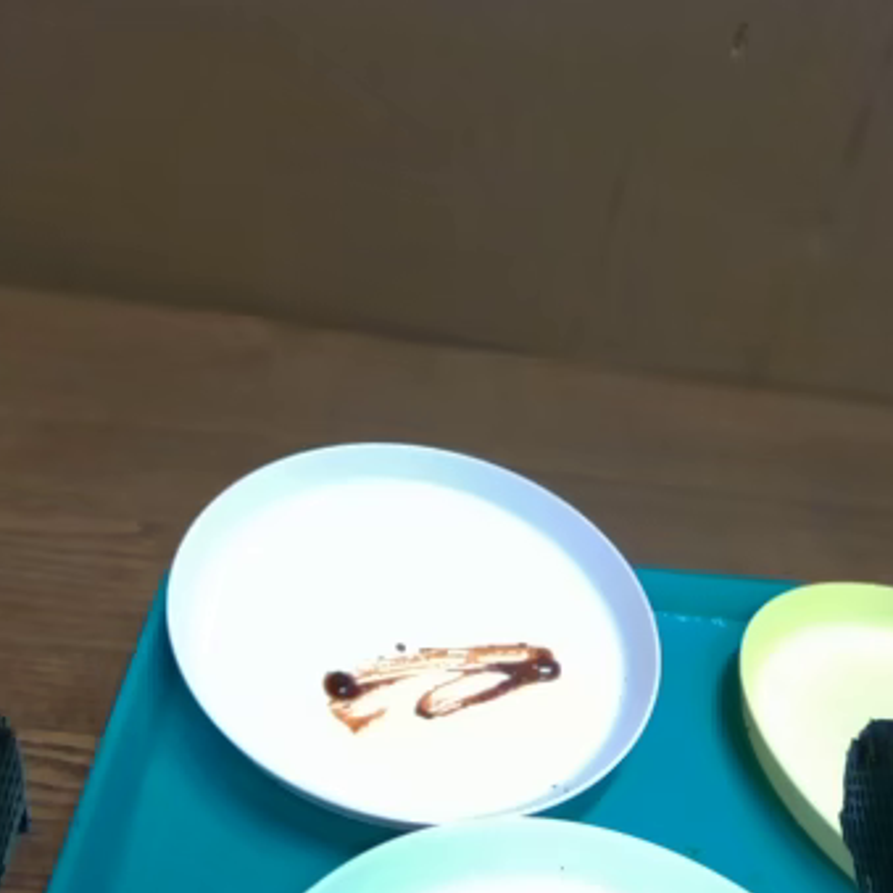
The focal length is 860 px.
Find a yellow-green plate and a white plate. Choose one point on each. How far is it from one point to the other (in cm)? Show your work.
Yellow-green plate: pixel (862, 651), depth ≈ 38.1 cm
White plate: pixel (375, 546), depth ≈ 37.0 cm
Offset in the image plane ≈ 22.2 cm
Depth offset = 38.1 − 37.0 = 1.1 cm
Total distance = √(offset in the image plane² + depth offset²) = √(22.2² + 1.1²) = 22.2 cm
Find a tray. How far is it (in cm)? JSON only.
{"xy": [196, 849], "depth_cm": 25.5}
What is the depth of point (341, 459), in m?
0.384
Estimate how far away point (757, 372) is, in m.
0.638
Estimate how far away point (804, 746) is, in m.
0.327
